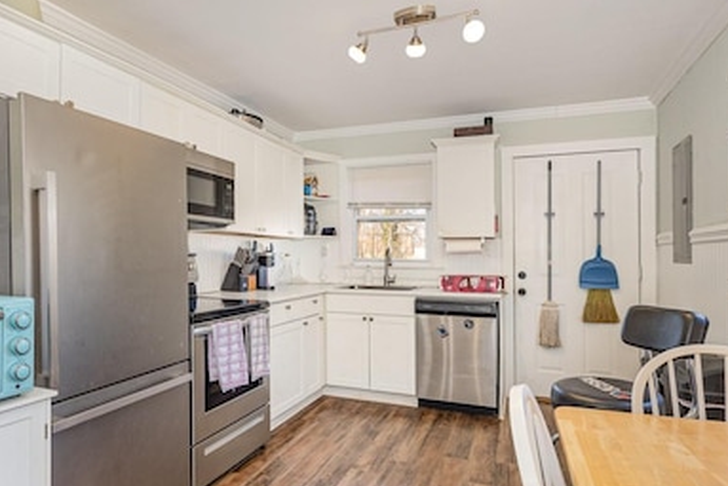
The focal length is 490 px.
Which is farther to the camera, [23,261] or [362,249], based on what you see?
[362,249]

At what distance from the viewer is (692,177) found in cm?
304

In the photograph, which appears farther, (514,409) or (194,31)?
(194,31)

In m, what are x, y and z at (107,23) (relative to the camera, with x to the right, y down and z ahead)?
(-1.34, -1.14, 2.46)

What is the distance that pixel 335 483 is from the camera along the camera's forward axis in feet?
8.29

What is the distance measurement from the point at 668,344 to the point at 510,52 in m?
1.81

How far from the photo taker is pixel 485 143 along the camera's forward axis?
4.08 metres

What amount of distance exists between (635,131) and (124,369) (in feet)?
13.0

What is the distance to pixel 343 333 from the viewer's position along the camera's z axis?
155 inches

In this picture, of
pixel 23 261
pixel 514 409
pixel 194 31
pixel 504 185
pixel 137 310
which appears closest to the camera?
pixel 514 409

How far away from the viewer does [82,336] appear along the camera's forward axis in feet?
5.38

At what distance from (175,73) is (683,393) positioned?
10.7 ft

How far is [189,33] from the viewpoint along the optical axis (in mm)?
2606

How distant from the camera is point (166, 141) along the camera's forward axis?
207 centimetres

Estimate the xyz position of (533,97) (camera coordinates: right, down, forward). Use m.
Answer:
(1.28, -1.11, 3.88)

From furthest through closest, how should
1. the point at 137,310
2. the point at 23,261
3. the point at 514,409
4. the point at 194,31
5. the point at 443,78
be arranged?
the point at 443,78 → the point at 194,31 → the point at 137,310 → the point at 23,261 → the point at 514,409

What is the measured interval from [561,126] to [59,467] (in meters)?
4.05

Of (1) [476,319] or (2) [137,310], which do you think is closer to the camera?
(2) [137,310]

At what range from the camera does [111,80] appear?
87.8 inches

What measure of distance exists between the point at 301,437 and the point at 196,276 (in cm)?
127

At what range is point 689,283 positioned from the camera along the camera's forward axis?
311cm

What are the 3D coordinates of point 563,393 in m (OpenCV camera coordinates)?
(0.96, 0.74, 2.43)

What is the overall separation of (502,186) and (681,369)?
86.7 inches
